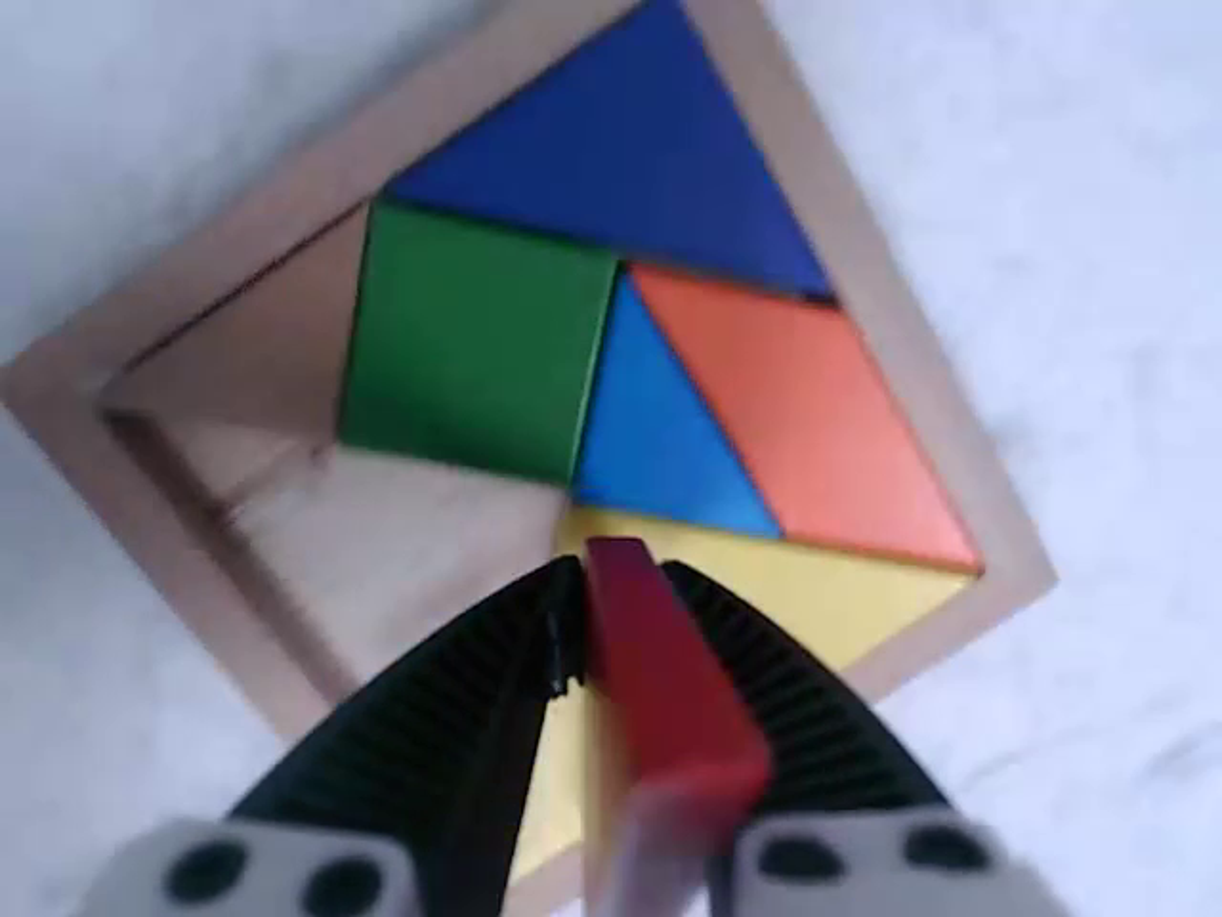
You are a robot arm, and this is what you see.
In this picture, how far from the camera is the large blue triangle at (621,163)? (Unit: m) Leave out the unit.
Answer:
0.138
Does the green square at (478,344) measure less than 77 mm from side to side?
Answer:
Yes
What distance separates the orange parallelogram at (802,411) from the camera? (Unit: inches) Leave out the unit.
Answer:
6.0
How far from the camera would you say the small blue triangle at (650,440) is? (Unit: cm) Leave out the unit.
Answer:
14.8
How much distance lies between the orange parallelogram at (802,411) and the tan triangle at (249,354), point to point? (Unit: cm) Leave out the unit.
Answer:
9.2
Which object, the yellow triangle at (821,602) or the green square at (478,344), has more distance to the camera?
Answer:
yellow triangle
